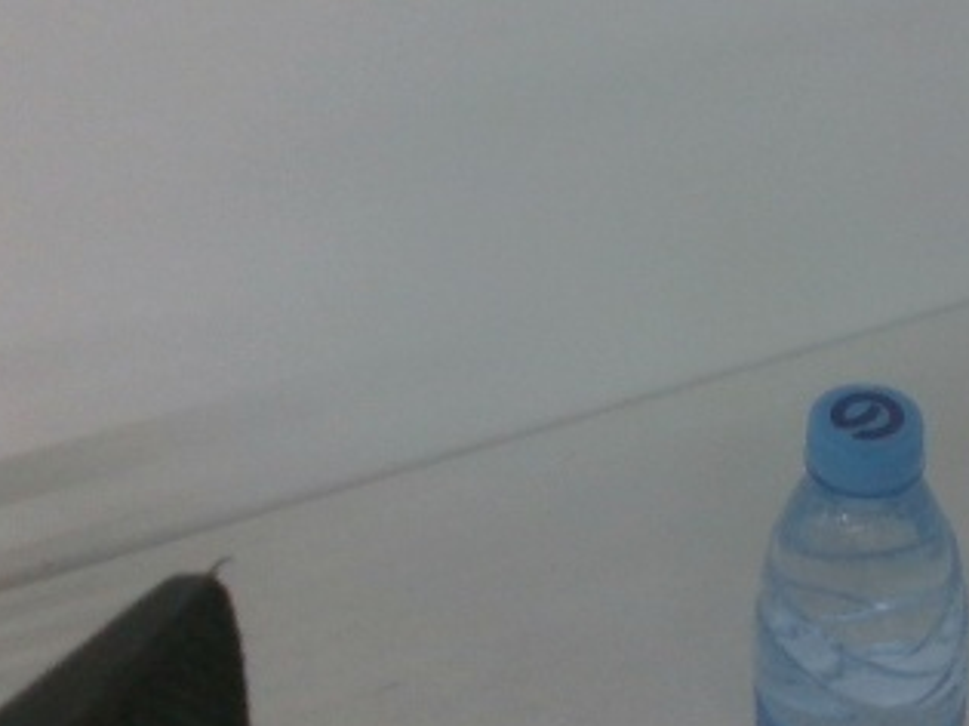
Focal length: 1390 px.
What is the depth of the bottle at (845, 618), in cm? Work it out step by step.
True size ≈ 5.9 cm
Endpoints: (759, 616), (968, 623)
Size in pixels = √((968 − 759)² + (623 − 616)²) = 209 px
Distance from the camera = focal length × true size ÷ size in pixels = 1390 × 5.9 ÷ 209 = 39.2 cm
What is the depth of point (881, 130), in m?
0.611
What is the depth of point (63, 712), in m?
0.090
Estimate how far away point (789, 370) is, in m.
0.662
